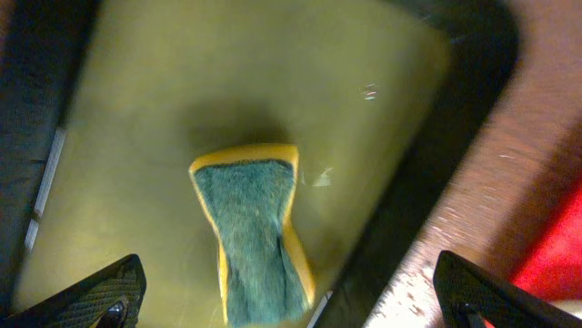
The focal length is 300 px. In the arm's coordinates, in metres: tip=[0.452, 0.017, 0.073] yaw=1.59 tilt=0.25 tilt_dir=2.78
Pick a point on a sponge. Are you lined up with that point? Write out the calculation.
Sponge: at (243, 177)
Where the gripper would land: (279, 210)
Offset right in the image ~ -0.017 m
Offset up in the image ~ 0.017 m
Image right, in the arm's axes = (cos(yaw), sin(yaw)) = (cos(1.59), sin(1.59)) = (-0.019, 1.000)
Image up, in the arm's axes = (-sin(yaw), cos(yaw)) = (-1.000, -0.019)
Move = offset right * image right + offset up * image up = -0.017 * (-0.019, 1.000) + 0.017 * (-1.000, -0.019) = (-0.017, -0.017) m
Goal = tip + move = (0.452, 0.017) + (-0.017, -0.017) = (0.435, 0.000) m
Distance to move = sqrt((-0.017)**2 + (-0.017)**2) = 0.024 m
Lined up (within 0.02 m)? 0.024 >= 0.02, so no
